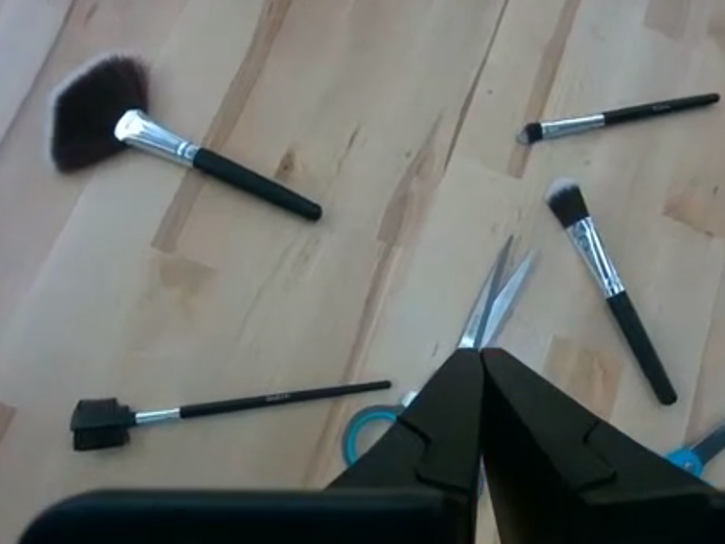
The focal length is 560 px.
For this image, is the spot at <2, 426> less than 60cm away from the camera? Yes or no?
Yes
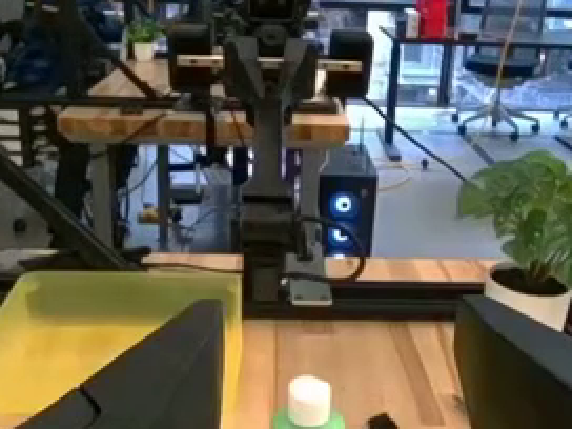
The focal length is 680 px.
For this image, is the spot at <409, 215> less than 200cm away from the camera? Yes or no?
No
